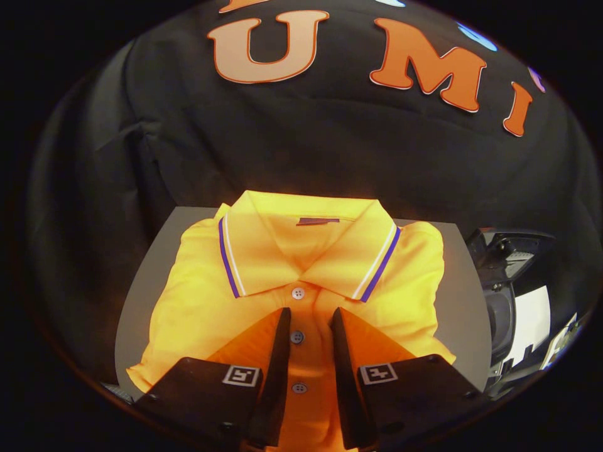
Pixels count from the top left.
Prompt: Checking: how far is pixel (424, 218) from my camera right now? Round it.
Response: It's roughly 76 cm from the lens.

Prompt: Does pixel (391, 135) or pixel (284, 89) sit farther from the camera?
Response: Probably pixel (391, 135).

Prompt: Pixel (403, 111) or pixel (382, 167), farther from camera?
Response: My answer is pixel (382, 167).

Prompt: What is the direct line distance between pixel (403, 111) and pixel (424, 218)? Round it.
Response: They're about 53 cm apart.

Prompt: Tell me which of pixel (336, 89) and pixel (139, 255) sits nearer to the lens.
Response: I'd say pixel (336, 89).

